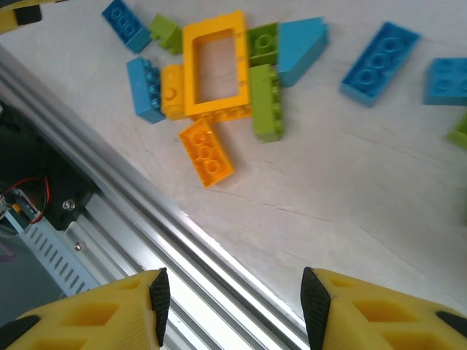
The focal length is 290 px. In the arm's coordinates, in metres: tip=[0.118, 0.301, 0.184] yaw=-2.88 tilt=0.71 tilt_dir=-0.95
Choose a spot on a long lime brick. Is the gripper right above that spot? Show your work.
Long lime brick: pixel (266, 101)
Going straight down, the gripper lands at: (290, 250)
Gap right in the image ≈ -0.010 m
Gap up in the image ≈ 0.128 m
Image right, in the arm's axes = (cos(yaw), sin(yaw)) = (cos(-2.88), sin(-2.88)) = (-0.966, -0.259)
Image up, in the arm's axes = (-sin(yaw), cos(yaw)) = (0.259, -0.966)
Move = gap right × image right + gap up × image up = -0.010 × (-0.966, -0.259) + 0.128 × (0.259, -0.966) = (0.043, -0.121) m
Goal = tip + move = (0.118, 0.301) + (0.043, -0.121) = (0.161, 0.180) m
Length of the move = √(0.043² + (-0.121)²) = 0.128 m
Lined up (within 0.02 m)? 0.128 ≥ 0.02, so no
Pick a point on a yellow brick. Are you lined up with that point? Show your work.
Yellow brick: pixel (173, 91)
Going straight down, the gripper lands at: (290, 250)
Gap right in the image ≈ -0.102 m
Gap up in the image ≈ 0.154 m
Image right, in the arm's axes = (cos(yaw), sin(yaw)) = (cos(-2.88), sin(-2.88)) = (-0.966, -0.259)
Image up, in the arm's axes = (-sin(yaw), cos(yaw)) = (0.259, -0.966)
Move = gap right × image right + gap up × image up = -0.102 × (-0.966, -0.259) + 0.154 × (0.259, -0.966) = (0.138, -0.122) m
Goal = tip + move = (0.118, 0.301) + (0.138, -0.122) = (0.256, 0.179) m
Length of the move = √(0.138² + (-0.122)²) = 0.184 m
Lined up (within 0.02 m)? 0.184 ≥ 0.02, so no
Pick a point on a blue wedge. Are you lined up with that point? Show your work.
Blue wedge: pixel (299, 47)
Going straight down, the gripper lands at: (290, 250)
Gap right in the image ≈ 0.021 m
Gap up in the image ≈ 0.174 m
Image right, in the arm's axes = (cos(yaw), sin(yaw)) = (cos(-2.88), sin(-2.88)) = (-0.966, -0.259)
Image up, in the arm's axes = (-sin(yaw), cos(yaw)) = (0.259, -0.966)
Move = gap right × image right + gap up × image up = 0.021 × (-0.966, -0.259) + 0.174 × (0.259, -0.966) = (0.025, -0.174) m
Goal = tip + move = (0.118, 0.301) + (0.025, -0.174) = (0.143, 0.127) m
Length of the move = √(0.025² + (-0.174)²) = 0.176 m
Lined up (within 0.02 m)? 0.176 ≥ 0.02, so no
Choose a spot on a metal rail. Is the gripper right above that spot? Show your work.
Metal rail: pixel (147, 219)
Going straight down, the gripper lands at: (290, 250)
Gap right in the image ≈ -0.151 m
Gap up in the image ≈ 0.032 m
Image right, in the arm's axes = (cos(yaw), sin(yaw)) = (cos(-2.88), sin(-2.88)) = (-0.966, -0.259)
Image up, in the arm's axes = (-sin(yaw), cos(yaw)) = (0.259, -0.966)
Move = gap right × image right + gap up × image up = -0.151 × (-0.966, -0.259) + 0.032 × (0.259, -0.966) = (0.154, 0.008) m
Goal = tip + move = (0.118, 0.301) + (0.154, 0.008) = (0.272, 0.309) m
Length of the move = √(0.154² + 0.008²) = 0.154 m
Lined up (within 0.02 m)? 0.154 ≥ 0.02, so no
